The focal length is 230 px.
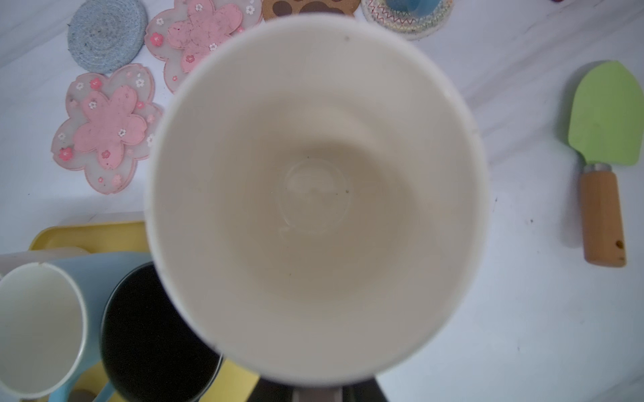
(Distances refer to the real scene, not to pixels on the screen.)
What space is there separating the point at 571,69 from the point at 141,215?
0.50 meters

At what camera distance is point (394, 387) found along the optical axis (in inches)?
8.85

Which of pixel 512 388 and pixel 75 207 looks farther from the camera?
pixel 75 207

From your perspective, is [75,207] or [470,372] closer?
[470,372]

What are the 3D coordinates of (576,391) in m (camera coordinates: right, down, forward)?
(0.244, 0.176, 0.210)

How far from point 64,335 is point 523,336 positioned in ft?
1.34

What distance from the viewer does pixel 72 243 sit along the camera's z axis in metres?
0.27

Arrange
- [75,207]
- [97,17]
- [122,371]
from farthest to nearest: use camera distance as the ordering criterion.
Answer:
[97,17], [75,207], [122,371]

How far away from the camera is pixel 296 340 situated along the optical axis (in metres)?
0.07

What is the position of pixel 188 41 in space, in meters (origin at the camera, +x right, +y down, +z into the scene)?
(-0.157, -0.173, 0.282)

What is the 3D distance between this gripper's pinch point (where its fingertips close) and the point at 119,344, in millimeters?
157

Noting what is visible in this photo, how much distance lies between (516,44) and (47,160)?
57.4 centimetres

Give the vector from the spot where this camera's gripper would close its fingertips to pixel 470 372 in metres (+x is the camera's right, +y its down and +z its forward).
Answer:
(0.154, 0.117, 0.125)

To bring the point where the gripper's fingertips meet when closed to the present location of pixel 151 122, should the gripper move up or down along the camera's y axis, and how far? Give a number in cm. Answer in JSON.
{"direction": "up", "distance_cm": 12.7}

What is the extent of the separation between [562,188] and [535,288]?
0.10 metres

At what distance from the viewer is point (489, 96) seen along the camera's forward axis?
9.53 inches

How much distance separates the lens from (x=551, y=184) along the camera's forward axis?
0.747ft

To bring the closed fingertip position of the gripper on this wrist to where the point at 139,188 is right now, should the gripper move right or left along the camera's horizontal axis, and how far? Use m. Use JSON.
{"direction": "left", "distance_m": 0.209}

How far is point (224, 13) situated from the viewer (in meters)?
0.28

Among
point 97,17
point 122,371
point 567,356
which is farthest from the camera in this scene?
point 97,17

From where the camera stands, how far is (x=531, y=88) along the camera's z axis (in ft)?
0.78

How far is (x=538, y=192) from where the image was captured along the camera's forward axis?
228 millimetres

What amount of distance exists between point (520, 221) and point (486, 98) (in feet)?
0.41

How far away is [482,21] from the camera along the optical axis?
250 mm

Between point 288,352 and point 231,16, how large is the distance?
33.9 centimetres

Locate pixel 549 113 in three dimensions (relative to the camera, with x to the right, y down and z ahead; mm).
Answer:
(246, -74, 234)
